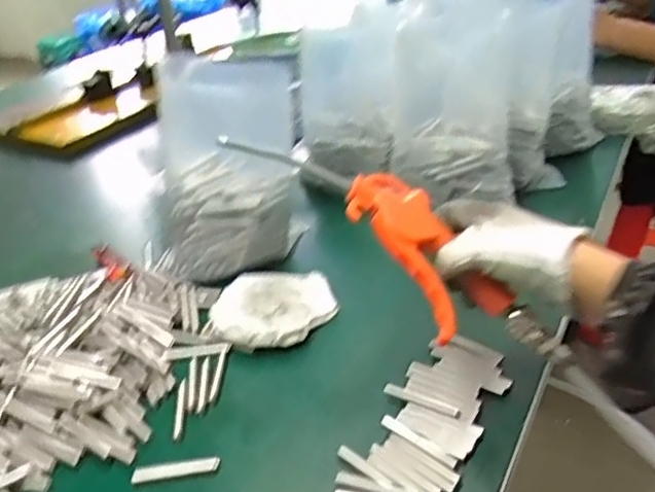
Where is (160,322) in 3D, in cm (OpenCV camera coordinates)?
(-15.3, 7.0, 56.9)

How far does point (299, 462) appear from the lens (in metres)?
0.433

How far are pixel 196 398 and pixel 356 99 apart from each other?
42.9cm

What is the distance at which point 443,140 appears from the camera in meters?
0.688

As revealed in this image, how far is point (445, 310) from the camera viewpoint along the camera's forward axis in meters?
0.413

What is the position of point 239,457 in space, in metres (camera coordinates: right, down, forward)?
(-0.063, 0.150, 0.441)

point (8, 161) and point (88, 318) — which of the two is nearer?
point (88, 318)

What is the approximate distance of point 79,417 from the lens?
18.65 inches

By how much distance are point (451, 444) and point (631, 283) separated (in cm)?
16.0

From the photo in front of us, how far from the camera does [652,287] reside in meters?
0.357

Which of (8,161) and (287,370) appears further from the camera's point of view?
(8,161)

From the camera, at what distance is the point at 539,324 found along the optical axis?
42.8 cm

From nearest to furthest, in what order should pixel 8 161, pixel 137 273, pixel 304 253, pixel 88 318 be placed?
pixel 88 318, pixel 137 273, pixel 304 253, pixel 8 161

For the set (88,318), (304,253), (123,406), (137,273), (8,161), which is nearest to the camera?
(123,406)

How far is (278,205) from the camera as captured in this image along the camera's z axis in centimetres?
63.4

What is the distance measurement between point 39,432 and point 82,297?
6.50 inches

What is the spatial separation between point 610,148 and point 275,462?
0.688 meters

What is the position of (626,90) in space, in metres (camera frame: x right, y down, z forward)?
(0.453, -0.236, 0.938)

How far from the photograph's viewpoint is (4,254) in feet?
3.627

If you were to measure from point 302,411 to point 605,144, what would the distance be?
0.641m

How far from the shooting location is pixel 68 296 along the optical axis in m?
0.584

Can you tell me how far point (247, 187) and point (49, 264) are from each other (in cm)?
65.7
